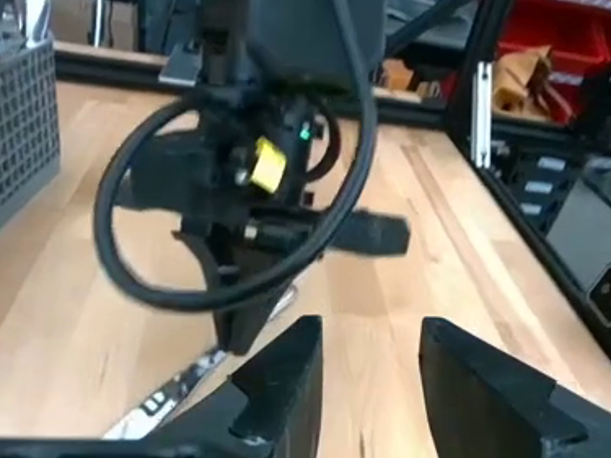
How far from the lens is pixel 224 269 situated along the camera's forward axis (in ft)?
0.959

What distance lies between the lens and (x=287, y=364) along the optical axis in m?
0.081

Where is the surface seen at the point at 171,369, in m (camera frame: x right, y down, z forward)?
(-0.088, 0.093, 0.345)

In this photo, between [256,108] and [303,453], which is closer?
[303,453]

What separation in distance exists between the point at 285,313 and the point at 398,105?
50.5 centimetres

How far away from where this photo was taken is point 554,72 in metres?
2.215

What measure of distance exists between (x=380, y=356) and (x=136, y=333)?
6.95 inches

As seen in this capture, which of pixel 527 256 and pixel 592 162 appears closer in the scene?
pixel 527 256

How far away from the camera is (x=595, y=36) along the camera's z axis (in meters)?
2.234

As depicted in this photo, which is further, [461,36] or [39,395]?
[461,36]

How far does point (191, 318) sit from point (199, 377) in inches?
2.25

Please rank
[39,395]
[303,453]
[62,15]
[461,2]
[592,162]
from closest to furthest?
[303,453]
[39,395]
[461,2]
[592,162]
[62,15]

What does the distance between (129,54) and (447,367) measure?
0.866 meters

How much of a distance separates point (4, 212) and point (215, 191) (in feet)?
0.913

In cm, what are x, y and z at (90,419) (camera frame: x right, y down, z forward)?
(-12.6, 11.2, 30.3)

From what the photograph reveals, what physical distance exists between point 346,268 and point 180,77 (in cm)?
43.1

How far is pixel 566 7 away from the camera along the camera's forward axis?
2215 mm

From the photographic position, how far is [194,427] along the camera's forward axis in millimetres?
62

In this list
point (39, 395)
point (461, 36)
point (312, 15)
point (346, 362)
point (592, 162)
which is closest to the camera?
point (312, 15)

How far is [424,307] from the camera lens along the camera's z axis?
0.446 m

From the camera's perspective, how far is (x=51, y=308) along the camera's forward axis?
0.372 meters

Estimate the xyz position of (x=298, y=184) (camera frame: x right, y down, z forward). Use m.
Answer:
(-0.003, -0.023, 0.283)

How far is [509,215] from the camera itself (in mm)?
620
